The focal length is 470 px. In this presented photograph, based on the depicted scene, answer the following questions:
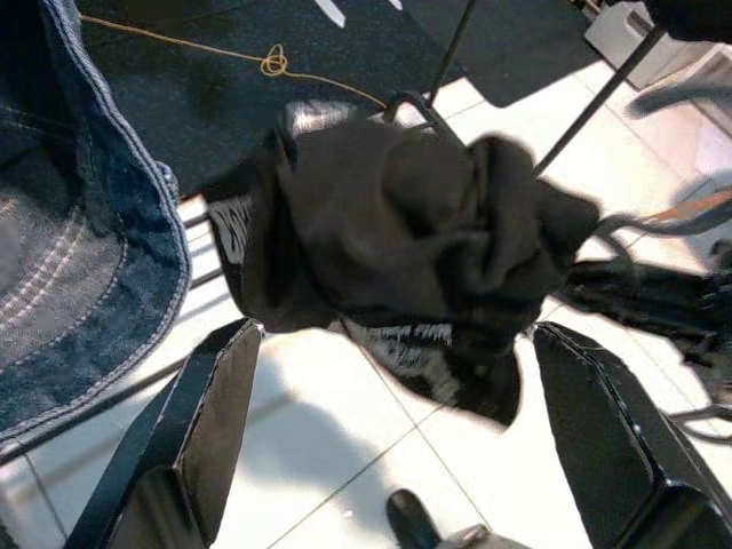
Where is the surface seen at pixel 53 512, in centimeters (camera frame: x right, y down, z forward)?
(-48.0, 36.3, 69.9)

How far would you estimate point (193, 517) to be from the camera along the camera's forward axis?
7.4cm

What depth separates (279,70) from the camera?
1161 mm

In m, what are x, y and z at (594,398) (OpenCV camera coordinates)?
(0.041, 0.023, 0.085)

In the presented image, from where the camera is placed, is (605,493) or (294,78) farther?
(294,78)

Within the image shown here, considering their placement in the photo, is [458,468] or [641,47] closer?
[641,47]

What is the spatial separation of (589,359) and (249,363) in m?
0.071

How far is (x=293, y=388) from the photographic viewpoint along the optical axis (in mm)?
855

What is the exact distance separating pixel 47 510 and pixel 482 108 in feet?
4.218

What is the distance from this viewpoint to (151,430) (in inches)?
2.84

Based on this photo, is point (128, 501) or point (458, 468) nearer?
point (128, 501)

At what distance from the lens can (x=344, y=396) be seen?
87.0 centimetres

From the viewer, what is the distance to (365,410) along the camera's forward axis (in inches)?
34.22

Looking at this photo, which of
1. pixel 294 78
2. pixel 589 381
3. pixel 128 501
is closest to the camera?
pixel 128 501

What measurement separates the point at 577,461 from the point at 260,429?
79.9 cm

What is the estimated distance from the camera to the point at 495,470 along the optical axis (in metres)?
0.873

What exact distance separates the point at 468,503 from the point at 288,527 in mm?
321

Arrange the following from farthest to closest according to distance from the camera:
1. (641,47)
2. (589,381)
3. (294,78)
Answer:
1. (294,78)
2. (641,47)
3. (589,381)

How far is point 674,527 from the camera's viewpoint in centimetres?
6.8

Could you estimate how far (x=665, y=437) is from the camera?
0.236 ft

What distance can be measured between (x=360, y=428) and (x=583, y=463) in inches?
31.91

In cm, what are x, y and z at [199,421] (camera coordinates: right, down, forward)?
(-2.7, 2.3, 7.3)

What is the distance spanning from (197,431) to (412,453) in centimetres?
84.7
